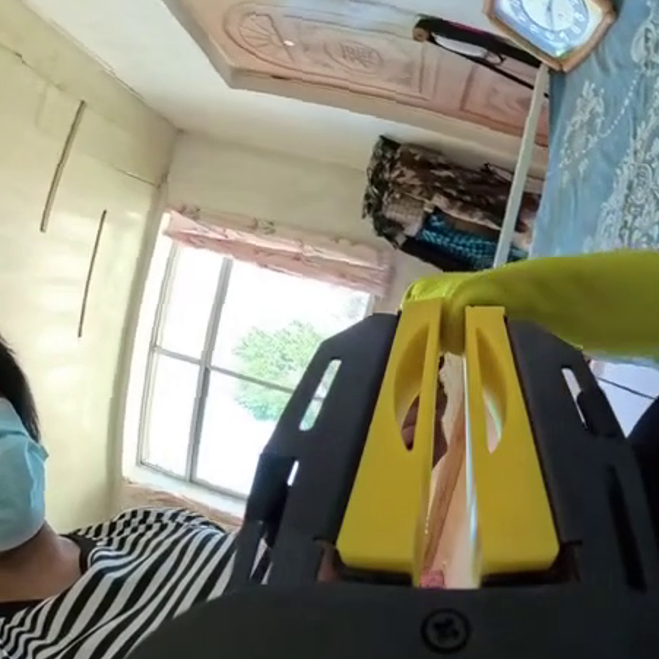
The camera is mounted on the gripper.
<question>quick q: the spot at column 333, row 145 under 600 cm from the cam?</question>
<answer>yes</answer>
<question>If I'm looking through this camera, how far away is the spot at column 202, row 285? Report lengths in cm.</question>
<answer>360.1 cm</answer>
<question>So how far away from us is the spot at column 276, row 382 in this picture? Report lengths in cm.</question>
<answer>355.8 cm</answer>
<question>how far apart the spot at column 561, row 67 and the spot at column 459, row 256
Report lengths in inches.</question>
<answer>64.6 in</answer>
